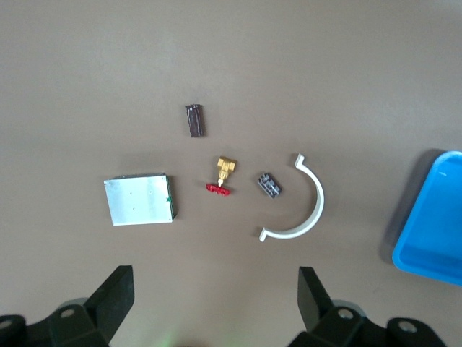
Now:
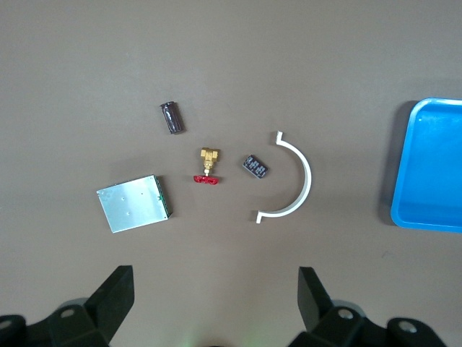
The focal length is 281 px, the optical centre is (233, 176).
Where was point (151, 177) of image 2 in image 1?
[163, 177]
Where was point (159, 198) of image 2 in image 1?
[167, 199]
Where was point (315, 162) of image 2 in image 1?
[330, 191]
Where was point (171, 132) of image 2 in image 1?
[191, 135]
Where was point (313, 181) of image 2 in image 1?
[324, 209]
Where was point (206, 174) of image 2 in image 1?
[219, 184]
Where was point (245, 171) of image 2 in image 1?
[259, 188]
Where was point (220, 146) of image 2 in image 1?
[238, 157]
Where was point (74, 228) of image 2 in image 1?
[73, 212]
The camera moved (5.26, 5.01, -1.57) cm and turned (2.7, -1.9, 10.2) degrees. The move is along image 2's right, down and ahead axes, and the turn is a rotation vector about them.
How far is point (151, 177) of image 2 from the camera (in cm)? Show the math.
Same point in image 1: (163, 177)
Lens distortion: small
Without the rotation = (163, 177) rotated by (-2.7, 1.9, -10.2) degrees = (175, 202)
Shift in y = 202 - 177 = 25 px
Pixels from centre = 202 - 176 = 26 px
Depth = (focal length * move down - pixels from centre * move ahead) / shift = (281 * 5.01 - 26 * (-1.57)) / 25 = (1407.81 - (-40.82)) / 25 = 1448.63 / 25 = 57.9 cm
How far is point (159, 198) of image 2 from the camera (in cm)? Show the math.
Same point in image 1: (167, 199)
Lens distortion: small
Without the rotation = (167, 199) rotated by (-2.7, 1.9, -10.2) degrees = (183, 223)
Shift in y = 223 - 198 = 25 px
Pixels from centre = 223 - 176 = 47 px
Depth = (focal length * move down - pixels from centre * move ahead) / shift = (281 * 5.01 - 47 * (-1.57)) / 25 = (1407.81 - (-73.79)) / 25 = 1481.6 / 25 = 59.3 cm
